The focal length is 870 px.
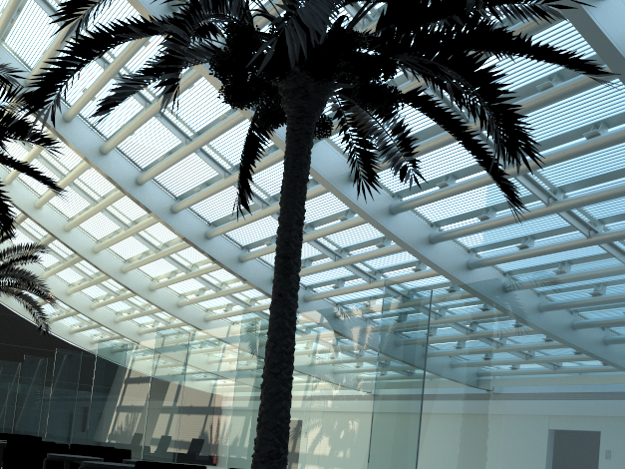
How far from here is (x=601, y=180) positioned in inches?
496

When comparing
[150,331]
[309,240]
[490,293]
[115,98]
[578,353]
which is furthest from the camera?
[150,331]

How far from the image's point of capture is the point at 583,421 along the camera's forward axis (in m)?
5.89

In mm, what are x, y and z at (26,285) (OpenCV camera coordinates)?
(-7782, 1425, 24028)

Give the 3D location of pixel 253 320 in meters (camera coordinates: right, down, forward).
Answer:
(-0.68, 0.99, 9.98)

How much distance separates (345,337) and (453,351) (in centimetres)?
178

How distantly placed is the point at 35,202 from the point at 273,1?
14.1m

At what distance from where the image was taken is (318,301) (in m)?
21.3

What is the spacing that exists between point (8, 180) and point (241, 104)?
17.3 metres

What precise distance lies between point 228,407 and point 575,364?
19.2ft

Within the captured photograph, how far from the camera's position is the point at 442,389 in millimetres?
7320

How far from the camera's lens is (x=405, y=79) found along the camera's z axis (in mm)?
12762

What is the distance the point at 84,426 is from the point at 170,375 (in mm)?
4960

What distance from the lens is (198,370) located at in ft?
39.5

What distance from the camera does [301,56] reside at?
7385 mm

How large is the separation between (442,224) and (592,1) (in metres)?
6.70

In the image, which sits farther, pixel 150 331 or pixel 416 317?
pixel 150 331

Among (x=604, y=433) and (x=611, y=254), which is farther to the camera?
(x=611, y=254)

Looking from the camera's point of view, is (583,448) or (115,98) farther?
(115,98)

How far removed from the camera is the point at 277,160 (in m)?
15.6

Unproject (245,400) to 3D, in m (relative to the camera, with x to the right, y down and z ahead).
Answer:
(-0.76, 1.88, 9.76)

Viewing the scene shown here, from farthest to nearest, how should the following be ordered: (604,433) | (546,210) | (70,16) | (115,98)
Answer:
(546,210), (115,98), (70,16), (604,433)

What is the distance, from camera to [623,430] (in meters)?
5.58
